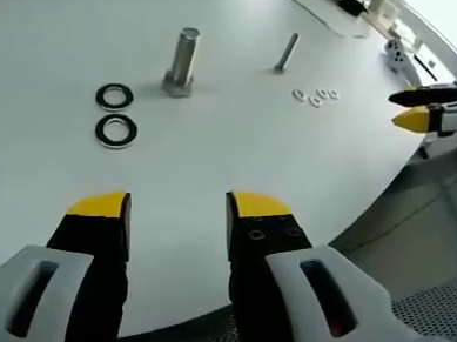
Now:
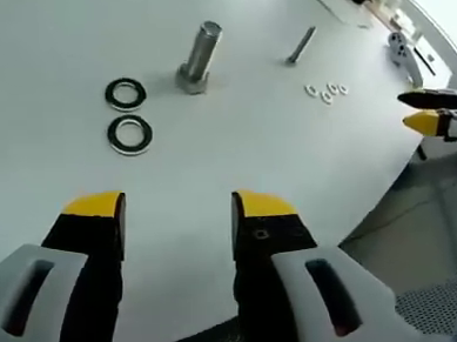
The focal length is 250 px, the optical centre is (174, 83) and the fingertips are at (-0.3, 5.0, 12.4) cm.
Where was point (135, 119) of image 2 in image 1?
[121, 118]
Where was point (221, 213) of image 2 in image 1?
[216, 213]
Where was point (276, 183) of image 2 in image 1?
[264, 182]
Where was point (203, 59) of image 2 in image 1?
[185, 63]
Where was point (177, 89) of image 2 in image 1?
[162, 93]
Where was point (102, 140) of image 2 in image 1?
[90, 136]
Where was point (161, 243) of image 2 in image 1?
[160, 242]
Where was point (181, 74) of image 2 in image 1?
[167, 80]
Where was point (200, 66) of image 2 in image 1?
[183, 70]
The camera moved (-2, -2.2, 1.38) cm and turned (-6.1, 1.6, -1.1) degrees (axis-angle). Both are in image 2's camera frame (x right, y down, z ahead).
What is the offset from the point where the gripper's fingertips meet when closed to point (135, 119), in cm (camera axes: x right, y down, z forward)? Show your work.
Match in image 1: (121, 118)
Lens distortion: small
With the camera's turn undone = (121, 118) rotated by (6.1, -1.6, 1.1) degrees = (114, 90)
Parallax in y = 90 - 119 = -29 px
Pixels from centre = 90 - 83 = 7 px
Depth = (focal length × move down - pixels from centre × move ahead) / parallax = (250 × (-2.2) - 7 × 1.38) / (-29) = (-550 - 9.66) / (-29) = -559.66 / (-29) = 19.3 cm
Right of the camera = (x - centre x) × depth / focal length = (135 - 174) × 19.3 / 250 = -3.0 cm
Down from the camera = (y - centre y) × depth / focal length = (119 - 83) × 19.3 / 250 = 2.8 cm
From the fingertips = (right, down, depth) - fingertips = (-3.0, 2.8, 19.3) - (-0.3, 5.0, 12.4) = (-2.7, -2.2, 6.9) cm
Would the fingertips close on that exact spot? no
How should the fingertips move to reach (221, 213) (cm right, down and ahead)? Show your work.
Match in image 1: (216, 213)
Lens distortion: too large to triangulate
Estimated depth ≈ 16.5 cm
Right of the camera ≈ 3.5 cm
Down from the camera ≈ 9.6 cm
From the fingertips = (right, down, depth) - fingertips = (3.5, 9.6, 16.5) - (-0.3, 5.0, 12.4) = (3.8, 4.6, 4.1) cm
Would the fingertips close on that exact spot? no
